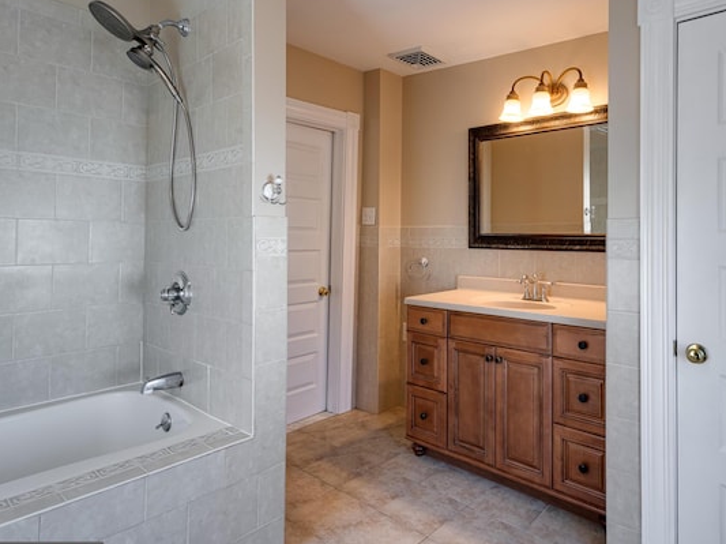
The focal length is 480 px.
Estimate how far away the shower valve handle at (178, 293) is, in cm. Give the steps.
Opposite edges: (187, 275), (162, 301)
Real size: about 15.5 cm
Apparent size = sqrt((187 - 162)^2 + (301 - 275)^2) = 36 px
Depth = focal length * real size / apparent size = 480 * 15.5 / 36 = 206.7 cm
